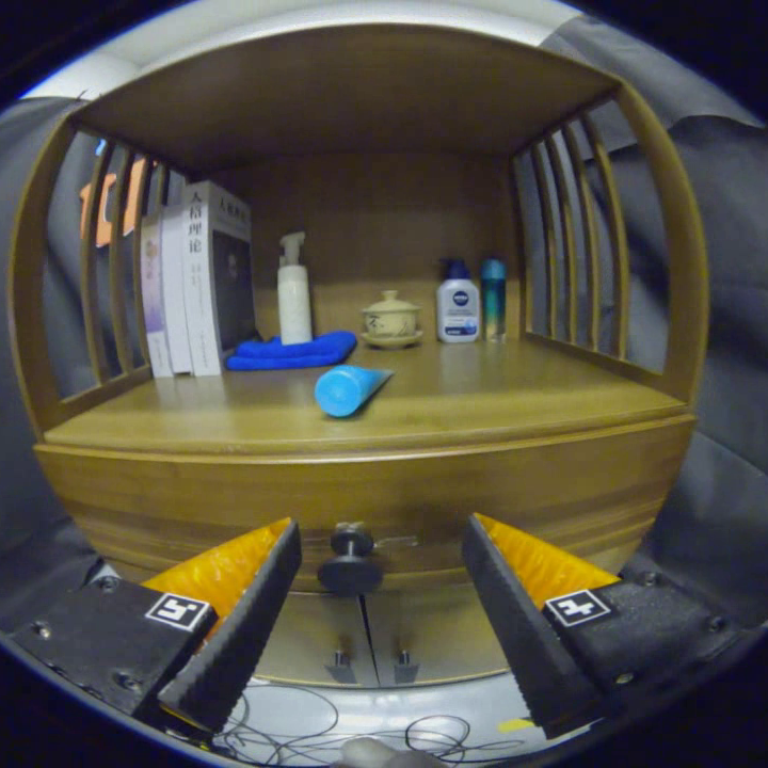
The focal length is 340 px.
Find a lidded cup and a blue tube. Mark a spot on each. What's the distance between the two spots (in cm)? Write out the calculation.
Lidded cup: pixel (390, 318), depth ~ 42.4 cm
Blue tube: pixel (346, 389), depth ~ 20.6 cm
Gap across the image ~ 10.7 cm
Depth gap = 42.4 - 20.6 = 21.8 cm
Straight-line distance = sqrt(gap across the image**2 + depth gap**2) = sqrt(10.7**2 + 21.8**2) = 24.3 cm
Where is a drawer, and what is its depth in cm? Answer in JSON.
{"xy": [372, 501], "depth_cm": 18.2}
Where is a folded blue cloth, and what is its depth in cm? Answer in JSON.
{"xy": [292, 352], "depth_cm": 36.8}
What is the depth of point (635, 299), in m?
0.246
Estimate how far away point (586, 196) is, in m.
0.261
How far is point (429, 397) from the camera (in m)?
0.249
